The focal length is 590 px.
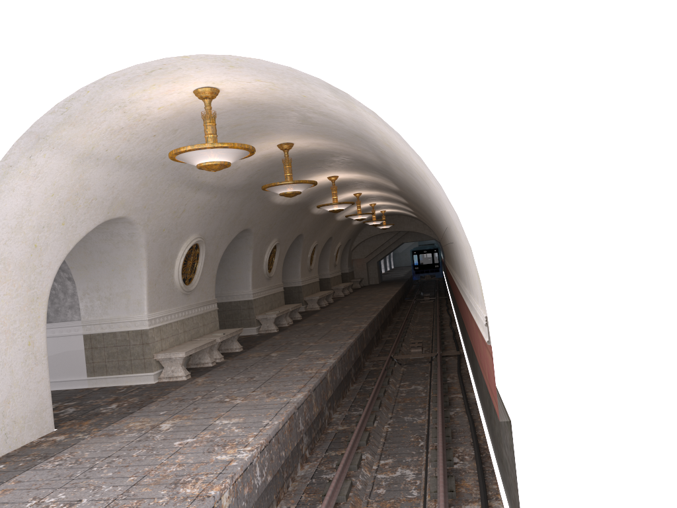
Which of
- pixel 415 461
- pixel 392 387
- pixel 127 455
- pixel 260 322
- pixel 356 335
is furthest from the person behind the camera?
pixel 260 322

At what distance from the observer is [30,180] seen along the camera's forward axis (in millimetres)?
6638

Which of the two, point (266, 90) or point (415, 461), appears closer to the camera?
point (266, 90)

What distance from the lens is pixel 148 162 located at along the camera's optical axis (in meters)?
8.45

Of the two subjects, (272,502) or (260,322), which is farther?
(260,322)

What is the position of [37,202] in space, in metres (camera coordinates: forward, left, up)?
(6.99, 3.59, 0.61)

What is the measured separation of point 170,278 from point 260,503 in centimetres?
587

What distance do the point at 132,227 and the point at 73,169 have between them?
2.52 meters

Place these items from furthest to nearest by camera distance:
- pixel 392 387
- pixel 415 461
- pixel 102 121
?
pixel 392 387, pixel 415 461, pixel 102 121

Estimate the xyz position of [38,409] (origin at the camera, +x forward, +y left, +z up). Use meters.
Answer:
(7.49, 3.84, -1.99)

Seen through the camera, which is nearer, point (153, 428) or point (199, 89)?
point (199, 89)

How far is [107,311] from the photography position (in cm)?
1059

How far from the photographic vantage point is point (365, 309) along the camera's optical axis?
20529 millimetres

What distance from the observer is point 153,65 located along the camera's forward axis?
5.89 metres

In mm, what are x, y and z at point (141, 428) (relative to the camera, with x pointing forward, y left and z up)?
(7391, 2480, -2205)

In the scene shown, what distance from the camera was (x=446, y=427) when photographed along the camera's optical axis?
30.3 ft

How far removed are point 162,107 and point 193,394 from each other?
4463 millimetres

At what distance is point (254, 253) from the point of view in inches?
641

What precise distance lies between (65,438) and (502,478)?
17.8 feet

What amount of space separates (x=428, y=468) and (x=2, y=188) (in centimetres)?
622

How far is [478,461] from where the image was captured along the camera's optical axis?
7695 mm

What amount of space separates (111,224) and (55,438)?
352 cm

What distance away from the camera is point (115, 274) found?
10443 millimetres
